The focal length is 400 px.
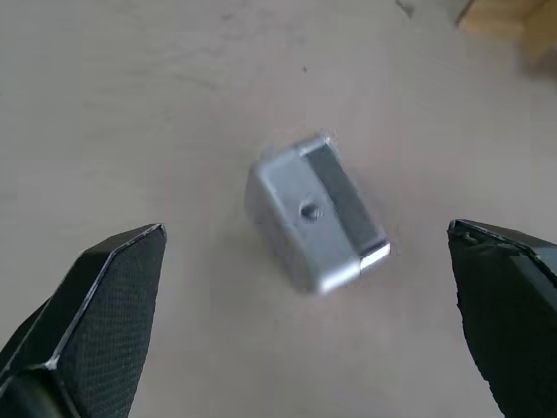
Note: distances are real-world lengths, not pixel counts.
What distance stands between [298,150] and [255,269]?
4.5 centimetres

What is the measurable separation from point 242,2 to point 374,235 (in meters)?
0.12

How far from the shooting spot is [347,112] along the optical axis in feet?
0.53

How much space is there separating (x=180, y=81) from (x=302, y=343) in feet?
0.36

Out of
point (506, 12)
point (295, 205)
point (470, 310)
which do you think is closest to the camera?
point (470, 310)

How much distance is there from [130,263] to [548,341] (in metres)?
0.07

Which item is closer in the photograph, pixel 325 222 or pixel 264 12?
pixel 325 222

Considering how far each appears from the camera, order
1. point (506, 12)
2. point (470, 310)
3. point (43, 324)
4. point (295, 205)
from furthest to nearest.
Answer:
1. point (506, 12)
2. point (295, 205)
3. point (470, 310)
4. point (43, 324)

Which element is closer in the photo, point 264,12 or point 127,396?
point 127,396

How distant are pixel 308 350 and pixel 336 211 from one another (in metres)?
0.05

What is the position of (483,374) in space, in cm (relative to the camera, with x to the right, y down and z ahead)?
(4.3, 3.5, 8.4)

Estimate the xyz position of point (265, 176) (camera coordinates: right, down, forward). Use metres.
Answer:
(-0.004, -0.010, 0.123)

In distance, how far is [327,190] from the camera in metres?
0.12

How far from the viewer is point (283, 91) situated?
0.530 feet

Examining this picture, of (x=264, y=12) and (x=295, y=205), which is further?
(x=264, y=12)

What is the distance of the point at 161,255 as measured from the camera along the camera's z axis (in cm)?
10.0

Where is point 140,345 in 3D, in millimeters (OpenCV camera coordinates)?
(-29, 28, 81)

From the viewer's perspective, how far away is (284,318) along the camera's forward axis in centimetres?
13.7

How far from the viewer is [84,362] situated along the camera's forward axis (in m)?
0.06

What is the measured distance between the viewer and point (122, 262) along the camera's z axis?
0.07 m

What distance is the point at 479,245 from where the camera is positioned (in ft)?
0.28

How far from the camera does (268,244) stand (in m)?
0.14

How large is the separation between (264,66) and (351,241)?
0.280 feet
